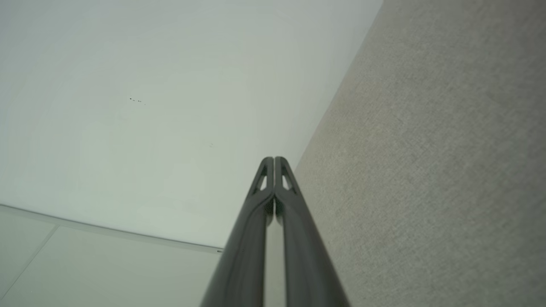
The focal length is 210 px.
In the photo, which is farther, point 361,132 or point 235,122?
point 235,122

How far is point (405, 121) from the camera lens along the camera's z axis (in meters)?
0.199

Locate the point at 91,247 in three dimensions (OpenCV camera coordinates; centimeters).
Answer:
(-76.8, 41.5, 86.0)

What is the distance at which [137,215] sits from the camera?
929 millimetres

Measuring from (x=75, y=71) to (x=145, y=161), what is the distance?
33.8 centimetres

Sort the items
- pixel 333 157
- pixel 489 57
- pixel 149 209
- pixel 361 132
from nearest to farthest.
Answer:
pixel 489 57, pixel 361 132, pixel 333 157, pixel 149 209

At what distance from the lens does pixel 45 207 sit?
0.875m

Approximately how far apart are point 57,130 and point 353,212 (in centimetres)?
95.2

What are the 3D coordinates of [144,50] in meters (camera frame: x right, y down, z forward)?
(-0.338, -0.267, 0.551)

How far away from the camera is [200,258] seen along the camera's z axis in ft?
3.446

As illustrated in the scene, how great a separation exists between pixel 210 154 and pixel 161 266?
2.087ft

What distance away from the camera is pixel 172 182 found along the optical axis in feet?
2.681

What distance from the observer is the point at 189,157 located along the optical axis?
2.458ft

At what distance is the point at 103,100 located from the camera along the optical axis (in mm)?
630

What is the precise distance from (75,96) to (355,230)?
837 mm

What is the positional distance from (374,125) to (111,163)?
892 millimetres

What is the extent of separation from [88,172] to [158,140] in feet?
1.162

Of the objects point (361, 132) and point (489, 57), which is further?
point (361, 132)

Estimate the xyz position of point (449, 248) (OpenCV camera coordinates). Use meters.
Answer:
(0.121, 0.066, 0.136)

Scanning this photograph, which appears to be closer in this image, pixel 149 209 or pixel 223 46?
pixel 223 46

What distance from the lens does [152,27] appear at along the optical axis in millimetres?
519

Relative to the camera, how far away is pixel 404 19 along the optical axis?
0.241 meters

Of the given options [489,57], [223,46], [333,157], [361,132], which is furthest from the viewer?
[223,46]
